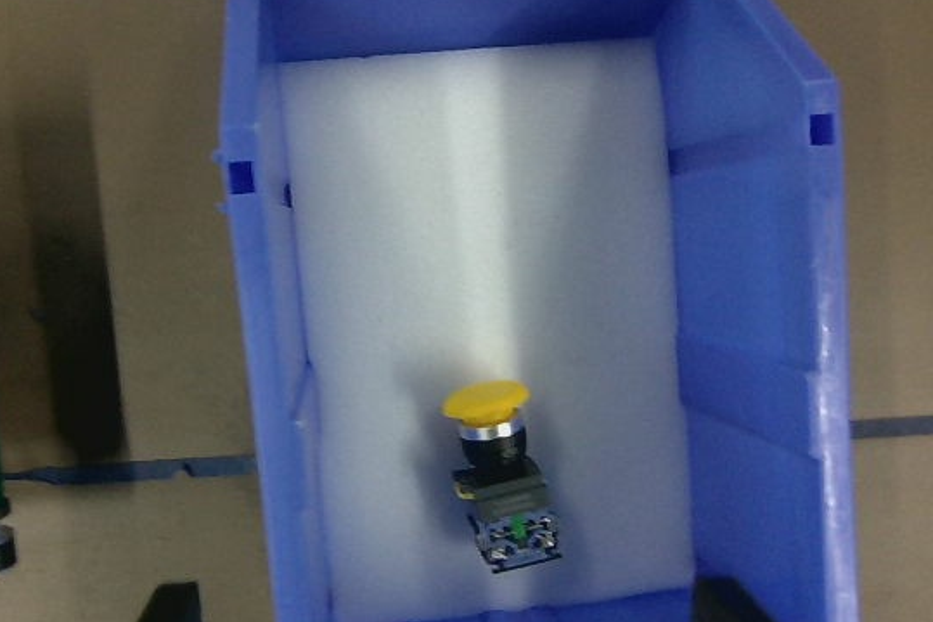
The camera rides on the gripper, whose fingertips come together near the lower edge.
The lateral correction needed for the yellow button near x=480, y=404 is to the right.
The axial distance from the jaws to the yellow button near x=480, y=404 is 8 in.
